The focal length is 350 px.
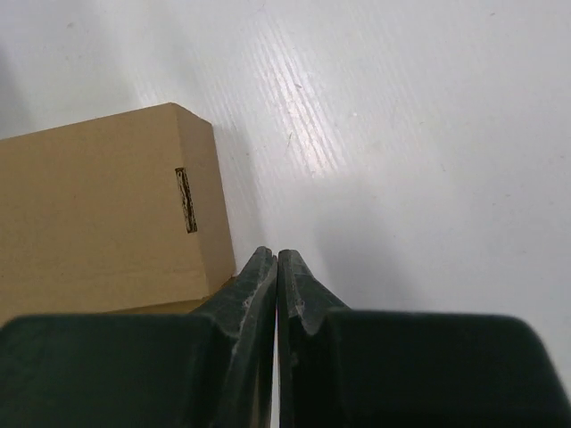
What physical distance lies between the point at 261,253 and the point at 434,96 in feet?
0.46

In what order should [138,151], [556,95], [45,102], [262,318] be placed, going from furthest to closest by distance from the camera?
[45,102]
[556,95]
[138,151]
[262,318]

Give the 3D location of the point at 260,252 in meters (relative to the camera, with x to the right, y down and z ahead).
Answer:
(-0.007, 0.016, 0.130)

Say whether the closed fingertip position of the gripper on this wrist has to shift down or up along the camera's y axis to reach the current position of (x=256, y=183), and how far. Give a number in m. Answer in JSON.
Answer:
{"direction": "up", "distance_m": 0.035}

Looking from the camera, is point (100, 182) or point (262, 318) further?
point (100, 182)

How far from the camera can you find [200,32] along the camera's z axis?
0.659 feet

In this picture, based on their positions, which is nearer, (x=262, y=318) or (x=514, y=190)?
(x=262, y=318)

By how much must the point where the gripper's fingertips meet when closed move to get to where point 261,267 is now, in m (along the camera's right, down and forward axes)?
(-0.004, 0.000, -0.039)

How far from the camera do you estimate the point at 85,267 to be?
0.17 meters

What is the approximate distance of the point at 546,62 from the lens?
0.18 meters

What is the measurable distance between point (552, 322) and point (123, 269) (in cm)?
24.5

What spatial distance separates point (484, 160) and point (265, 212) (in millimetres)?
131

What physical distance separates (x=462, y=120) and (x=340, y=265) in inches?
4.29

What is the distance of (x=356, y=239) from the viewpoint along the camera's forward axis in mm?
205

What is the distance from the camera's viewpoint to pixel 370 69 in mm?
193

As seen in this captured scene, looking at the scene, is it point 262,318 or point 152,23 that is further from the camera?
point 152,23

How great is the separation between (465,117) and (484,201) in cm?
4.9

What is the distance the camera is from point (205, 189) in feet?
0.59

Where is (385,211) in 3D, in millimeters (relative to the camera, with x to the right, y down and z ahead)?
(62, 1, 202)

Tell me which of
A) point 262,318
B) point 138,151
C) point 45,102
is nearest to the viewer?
point 262,318

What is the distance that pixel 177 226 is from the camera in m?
0.16

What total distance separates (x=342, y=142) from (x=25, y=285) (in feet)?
0.61

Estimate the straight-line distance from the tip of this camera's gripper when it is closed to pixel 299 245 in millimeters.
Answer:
61

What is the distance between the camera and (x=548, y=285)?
19.7 centimetres

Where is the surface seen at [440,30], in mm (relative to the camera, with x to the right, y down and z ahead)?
(89, -100, 187)

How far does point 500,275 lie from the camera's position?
19.9 centimetres

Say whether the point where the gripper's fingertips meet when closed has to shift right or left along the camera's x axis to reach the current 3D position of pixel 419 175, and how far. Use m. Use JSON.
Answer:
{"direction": "right", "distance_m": 0.083}
